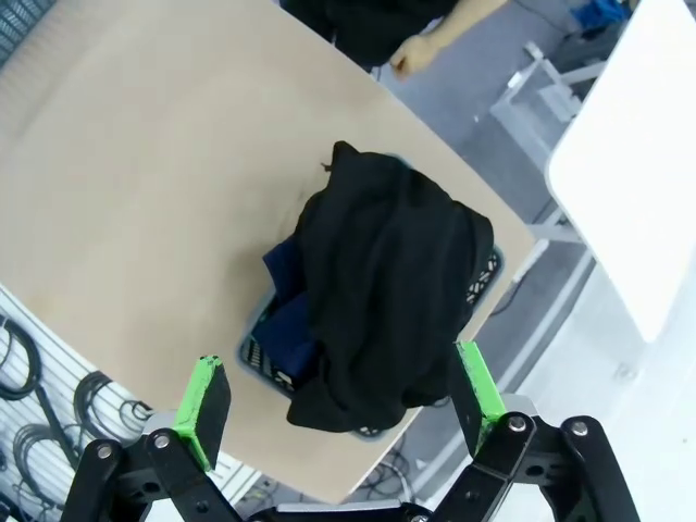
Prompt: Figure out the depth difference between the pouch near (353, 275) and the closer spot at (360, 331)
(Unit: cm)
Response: No pouch in view.

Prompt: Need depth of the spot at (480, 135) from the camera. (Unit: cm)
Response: 158.4 cm.

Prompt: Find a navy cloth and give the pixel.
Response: (285, 287)

